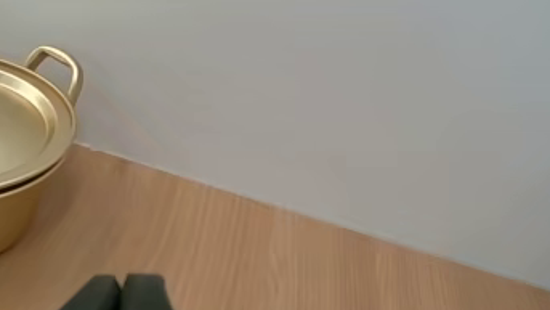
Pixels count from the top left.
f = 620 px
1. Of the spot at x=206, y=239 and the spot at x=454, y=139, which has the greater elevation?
spot at x=454, y=139
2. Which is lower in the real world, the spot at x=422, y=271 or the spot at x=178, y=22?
spot at x=422, y=271
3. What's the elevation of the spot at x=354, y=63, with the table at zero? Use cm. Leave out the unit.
13.5
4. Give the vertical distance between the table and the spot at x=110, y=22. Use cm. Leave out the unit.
11.0
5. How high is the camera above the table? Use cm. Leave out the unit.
29.1
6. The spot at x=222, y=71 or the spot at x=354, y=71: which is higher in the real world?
spot at x=354, y=71
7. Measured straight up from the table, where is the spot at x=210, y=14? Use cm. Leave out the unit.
13.9
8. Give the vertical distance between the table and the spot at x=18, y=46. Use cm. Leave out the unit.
6.6
